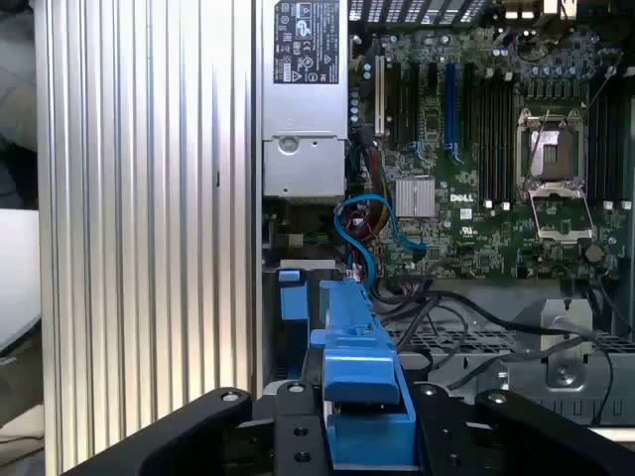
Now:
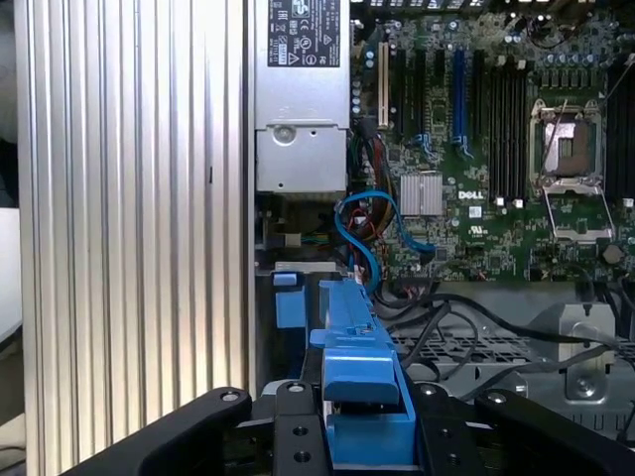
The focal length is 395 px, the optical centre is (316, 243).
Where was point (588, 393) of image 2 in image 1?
[568, 381]
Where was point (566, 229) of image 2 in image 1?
[550, 230]
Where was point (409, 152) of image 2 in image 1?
[404, 157]
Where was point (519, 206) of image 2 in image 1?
[506, 209]
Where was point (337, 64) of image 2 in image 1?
[336, 81]
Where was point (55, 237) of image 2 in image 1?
[72, 237]
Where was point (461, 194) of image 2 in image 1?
[453, 197]
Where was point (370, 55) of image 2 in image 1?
[367, 67]
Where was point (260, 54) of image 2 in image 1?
[267, 72]
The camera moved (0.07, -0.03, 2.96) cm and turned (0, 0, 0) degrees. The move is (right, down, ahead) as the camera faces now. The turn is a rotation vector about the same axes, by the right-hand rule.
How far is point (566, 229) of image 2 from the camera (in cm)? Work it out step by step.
In image 1: (550, 230)
Lens distortion: small
Corrected for the turn = (550, 230) rotated by (0, 0, 0) degrees = (550, 230)
Parallax in x = 550 − 566 = -16 px
Pixels from centre = 550 − 316 = 234 px
Depth = (focal length × move right − pixels from centre × move ahead) ÷ parallax = (395 × 0.07 − 234 × 2.96) ÷ (-16) = (27.65 − 692.64) ÷ (-16) = -664.99 ÷ (-16) = 41.6 cm
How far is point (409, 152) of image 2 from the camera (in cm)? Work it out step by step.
In image 1: (404, 157)
Lens distortion: small
Corrected for the turn = (404, 157) rotated by (0, 0, 0) degrees = (404, 157)
Parallax in x = 404 − 409 = -5 px, too small to triangulate
Depth by eye ≈ 41.8 cm
